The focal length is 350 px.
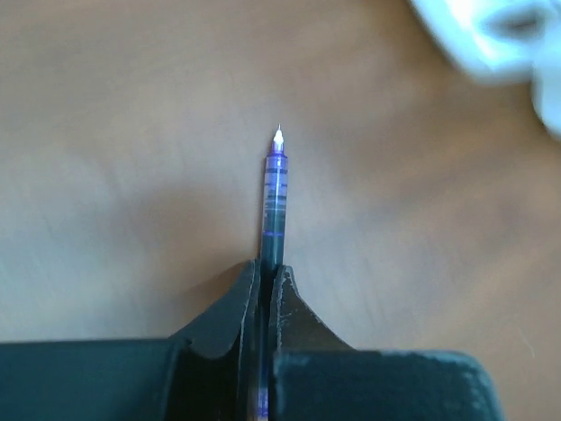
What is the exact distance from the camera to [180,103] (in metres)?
0.145

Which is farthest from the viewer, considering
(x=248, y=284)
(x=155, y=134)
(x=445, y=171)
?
(x=445, y=171)

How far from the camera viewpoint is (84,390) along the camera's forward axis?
3.0 centimetres

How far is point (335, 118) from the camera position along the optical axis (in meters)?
0.161

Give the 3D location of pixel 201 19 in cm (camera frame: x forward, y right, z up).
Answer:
(14.7, -3.3, 8.0)

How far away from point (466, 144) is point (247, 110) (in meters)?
0.113

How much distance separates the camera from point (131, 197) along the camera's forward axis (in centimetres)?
14.1

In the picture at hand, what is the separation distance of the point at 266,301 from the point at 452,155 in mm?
129

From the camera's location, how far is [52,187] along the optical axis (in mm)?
134

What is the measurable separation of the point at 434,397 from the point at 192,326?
6.5 cm

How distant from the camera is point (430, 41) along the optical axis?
0.566 feet

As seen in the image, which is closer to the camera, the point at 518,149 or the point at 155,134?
the point at 155,134

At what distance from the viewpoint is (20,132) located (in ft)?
0.433

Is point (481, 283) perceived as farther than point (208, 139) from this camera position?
Yes

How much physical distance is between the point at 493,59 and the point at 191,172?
13.8 centimetres

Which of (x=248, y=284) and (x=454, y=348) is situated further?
(x=454, y=348)

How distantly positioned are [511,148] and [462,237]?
57 millimetres

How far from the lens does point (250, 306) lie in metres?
0.099

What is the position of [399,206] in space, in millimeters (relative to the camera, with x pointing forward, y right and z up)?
(168, 57, 2)

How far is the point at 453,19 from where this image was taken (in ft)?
0.488

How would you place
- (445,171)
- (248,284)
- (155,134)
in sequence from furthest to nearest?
(445,171) → (155,134) → (248,284)

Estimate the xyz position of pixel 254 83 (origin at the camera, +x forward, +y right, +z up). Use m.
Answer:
(0.152, -0.011, 0.055)

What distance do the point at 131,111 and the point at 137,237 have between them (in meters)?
0.051
